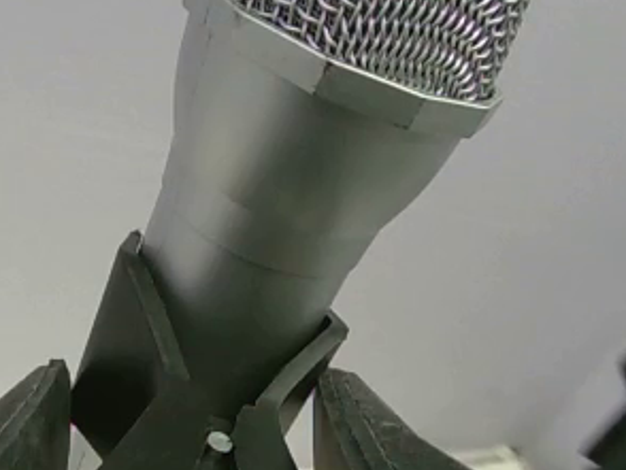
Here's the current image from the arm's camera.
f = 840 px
Prompt: Let me know whether pixel x=365, y=111 is farther from the camera than 0.2m. Answer yes or no.
Response: no

Prompt: Let me know whether pixel x=128, y=368 is farther from the camera than 0.3m. Answer yes or no.
Response: no

Prompt: Let me know whether pixel x=503, y=356 is farther from the camera than 1m. Answer yes or no.
Response: no

Prompt: Let me know whether pixel x=471, y=166 is farther from the camera than 0.3m. Answer yes or no.
Response: yes

Prompt: Let me know whether pixel x=541, y=258 is farther from the camera than 0.87m. Answer yes or no.
Response: no

Prompt: Let me know whether pixel x=277, y=398 is farther from the camera than 0.2m. Answer yes or no.
Response: no

Prompt: What's the camera depth reading for pixel x=458, y=411 in m?
Response: 0.724m

Prompt: How much distance lies between pixel x=365, y=111 and pixel x=541, y=258, point to point in m?
Response: 0.532m

